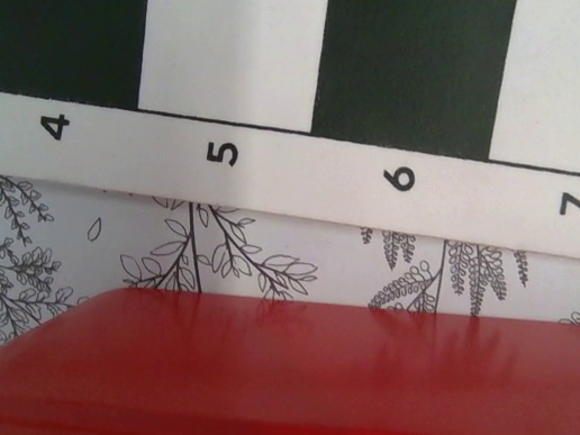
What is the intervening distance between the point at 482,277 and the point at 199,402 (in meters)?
0.067

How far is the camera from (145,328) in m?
0.089

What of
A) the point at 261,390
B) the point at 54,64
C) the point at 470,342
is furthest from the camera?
the point at 54,64

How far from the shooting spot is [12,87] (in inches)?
4.34

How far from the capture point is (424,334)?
9.1 cm

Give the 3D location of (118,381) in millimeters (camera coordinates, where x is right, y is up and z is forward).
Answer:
(-24, -23, 69)

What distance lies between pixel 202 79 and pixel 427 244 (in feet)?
0.193

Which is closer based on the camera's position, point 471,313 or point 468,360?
point 468,360

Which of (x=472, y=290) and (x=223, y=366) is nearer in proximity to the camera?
(x=223, y=366)

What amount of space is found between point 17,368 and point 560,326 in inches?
3.96

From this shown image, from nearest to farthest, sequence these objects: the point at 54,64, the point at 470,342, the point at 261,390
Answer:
the point at 261,390 → the point at 470,342 → the point at 54,64

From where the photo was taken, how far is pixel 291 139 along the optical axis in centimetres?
10.3

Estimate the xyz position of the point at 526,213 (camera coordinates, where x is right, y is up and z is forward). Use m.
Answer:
(0.049, 0.001, 0.098)

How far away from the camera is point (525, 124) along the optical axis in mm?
96

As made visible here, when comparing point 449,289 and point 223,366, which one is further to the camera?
point 449,289

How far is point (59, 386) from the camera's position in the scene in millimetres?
68

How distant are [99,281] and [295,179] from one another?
0.051 m

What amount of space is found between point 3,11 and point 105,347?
7.7 cm

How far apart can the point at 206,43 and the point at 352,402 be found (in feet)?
0.252

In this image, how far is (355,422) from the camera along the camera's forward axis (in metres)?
0.060

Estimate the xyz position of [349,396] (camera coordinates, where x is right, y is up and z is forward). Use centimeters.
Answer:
(0.8, -2.5, 6.7)

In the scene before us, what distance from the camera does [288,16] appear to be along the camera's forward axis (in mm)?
100

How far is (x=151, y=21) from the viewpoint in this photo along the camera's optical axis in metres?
0.105
